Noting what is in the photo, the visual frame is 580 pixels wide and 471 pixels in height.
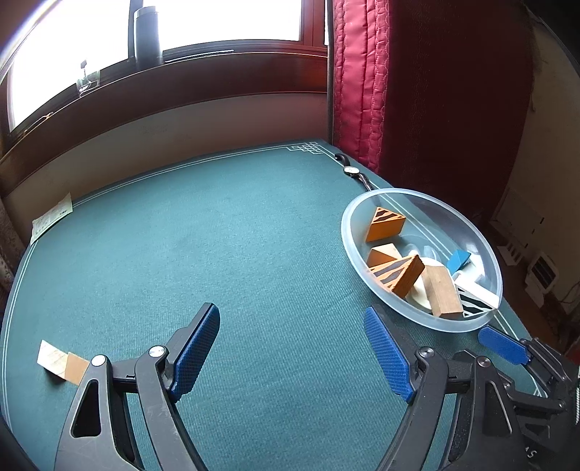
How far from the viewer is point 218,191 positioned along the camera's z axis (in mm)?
338

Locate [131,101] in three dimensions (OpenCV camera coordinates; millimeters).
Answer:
(-348, -317, 319)

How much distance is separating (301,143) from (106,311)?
515 millimetres

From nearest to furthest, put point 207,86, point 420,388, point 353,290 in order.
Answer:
point 420,388 < point 353,290 < point 207,86

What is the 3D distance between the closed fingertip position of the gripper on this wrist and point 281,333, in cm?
6.8

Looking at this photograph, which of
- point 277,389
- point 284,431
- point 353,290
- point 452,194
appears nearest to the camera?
point 284,431

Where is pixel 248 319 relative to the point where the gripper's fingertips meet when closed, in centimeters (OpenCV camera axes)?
(-3.7, 3.2, 6.0)

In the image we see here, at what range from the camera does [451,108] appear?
337mm

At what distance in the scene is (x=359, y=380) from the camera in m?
0.152

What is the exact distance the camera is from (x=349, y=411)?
0.134 meters

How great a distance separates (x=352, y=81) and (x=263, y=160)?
0.836 ft

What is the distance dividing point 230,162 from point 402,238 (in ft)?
1.120

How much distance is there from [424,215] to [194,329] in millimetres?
355

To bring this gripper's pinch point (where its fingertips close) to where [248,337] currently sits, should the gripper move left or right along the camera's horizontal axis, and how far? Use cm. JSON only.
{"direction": "left", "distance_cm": 3.6}

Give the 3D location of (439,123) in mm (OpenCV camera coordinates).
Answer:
(327, -268, 355)

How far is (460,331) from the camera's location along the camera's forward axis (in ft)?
0.470

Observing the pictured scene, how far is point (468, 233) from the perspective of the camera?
0.829 feet

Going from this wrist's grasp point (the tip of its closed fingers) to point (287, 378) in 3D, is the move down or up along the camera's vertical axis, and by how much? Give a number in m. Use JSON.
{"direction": "down", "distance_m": 0.071}

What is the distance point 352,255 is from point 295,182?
0.198m

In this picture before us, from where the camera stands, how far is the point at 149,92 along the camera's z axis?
32.8 centimetres

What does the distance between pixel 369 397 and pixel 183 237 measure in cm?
26.9

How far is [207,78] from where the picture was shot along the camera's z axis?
36.7 cm

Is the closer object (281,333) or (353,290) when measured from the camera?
(281,333)

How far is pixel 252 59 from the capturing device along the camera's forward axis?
14.76 inches

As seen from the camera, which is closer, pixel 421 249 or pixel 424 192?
pixel 421 249

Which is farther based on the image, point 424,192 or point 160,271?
point 424,192

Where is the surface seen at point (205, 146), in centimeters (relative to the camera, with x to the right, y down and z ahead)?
(-20.1, -23.5, 46.5)
